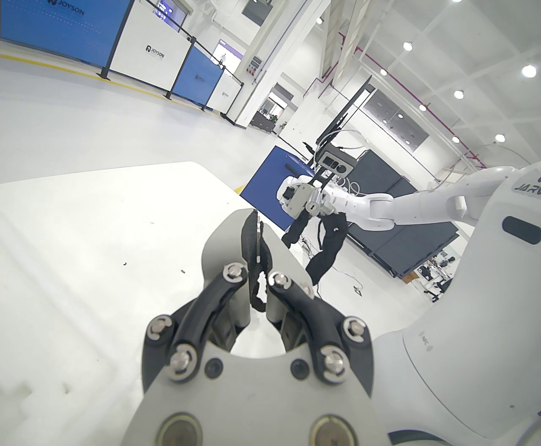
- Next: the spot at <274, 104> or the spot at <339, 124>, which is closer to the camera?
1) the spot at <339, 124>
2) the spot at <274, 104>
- 1
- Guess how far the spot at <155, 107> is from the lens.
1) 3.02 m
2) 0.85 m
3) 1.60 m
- 1
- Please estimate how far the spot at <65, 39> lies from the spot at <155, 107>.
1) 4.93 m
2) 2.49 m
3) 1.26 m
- 3
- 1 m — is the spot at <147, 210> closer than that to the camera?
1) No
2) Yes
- 2
